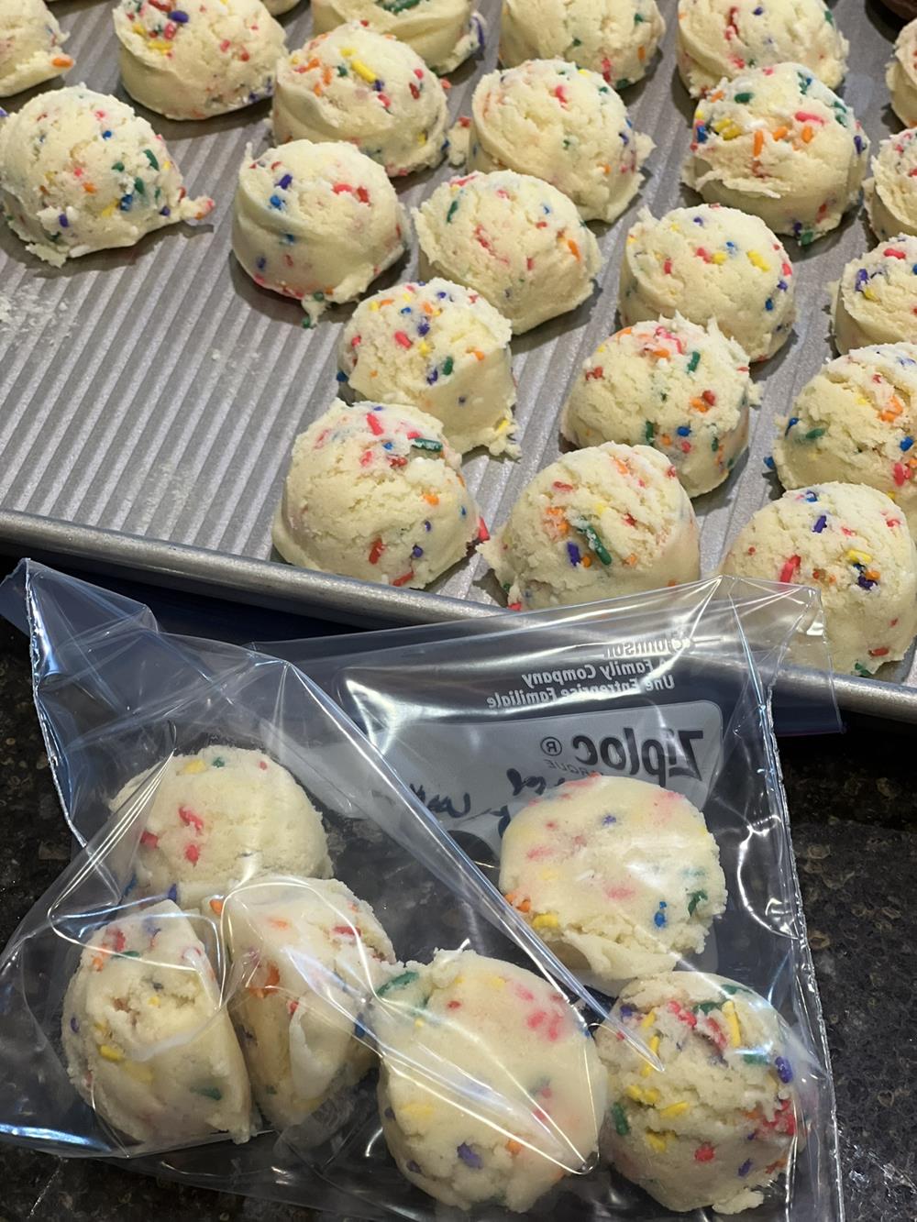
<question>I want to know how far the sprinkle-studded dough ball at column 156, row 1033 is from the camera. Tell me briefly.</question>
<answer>The camera is 35.6 centimeters from the sprinkle-studded dough ball at column 156, row 1033.</answer>
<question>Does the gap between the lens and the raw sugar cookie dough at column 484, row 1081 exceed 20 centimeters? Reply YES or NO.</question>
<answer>YES</answer>
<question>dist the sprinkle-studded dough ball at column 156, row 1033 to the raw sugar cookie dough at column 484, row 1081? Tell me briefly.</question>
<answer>Somewhere around 5.7 centimeters.</answer>
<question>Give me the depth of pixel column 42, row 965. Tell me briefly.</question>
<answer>37.9 centimeters or so.</answer>
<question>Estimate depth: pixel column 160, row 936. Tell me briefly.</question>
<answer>Approximately 36.5 centimeters.</answer>
